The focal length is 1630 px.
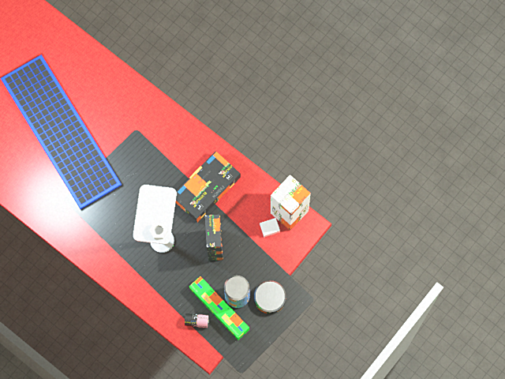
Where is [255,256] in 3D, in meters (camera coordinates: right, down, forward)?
(0.007, 0.179, 4.369)

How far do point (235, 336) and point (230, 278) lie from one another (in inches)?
6.78

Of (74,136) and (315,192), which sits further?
(315,192)

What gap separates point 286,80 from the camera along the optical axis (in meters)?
5.42

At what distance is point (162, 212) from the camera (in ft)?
13.36

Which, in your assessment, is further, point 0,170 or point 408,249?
point 408,249

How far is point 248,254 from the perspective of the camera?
437.0 centimetres

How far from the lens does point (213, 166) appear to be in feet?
14.38

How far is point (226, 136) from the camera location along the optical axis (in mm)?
5377

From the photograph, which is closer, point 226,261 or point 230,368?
point 226,261

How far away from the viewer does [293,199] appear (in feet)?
13.77

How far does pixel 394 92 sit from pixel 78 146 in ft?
4.51

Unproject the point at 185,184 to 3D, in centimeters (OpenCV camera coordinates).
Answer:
(-17.9, -1.4, 437.1)

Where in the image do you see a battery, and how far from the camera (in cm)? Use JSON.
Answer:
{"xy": [196, 320], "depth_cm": 429.5}

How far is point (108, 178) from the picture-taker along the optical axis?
4405 mm

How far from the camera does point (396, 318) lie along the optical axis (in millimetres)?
5228

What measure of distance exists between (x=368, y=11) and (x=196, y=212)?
1.41 metres

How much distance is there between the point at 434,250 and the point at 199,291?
47.96 inches
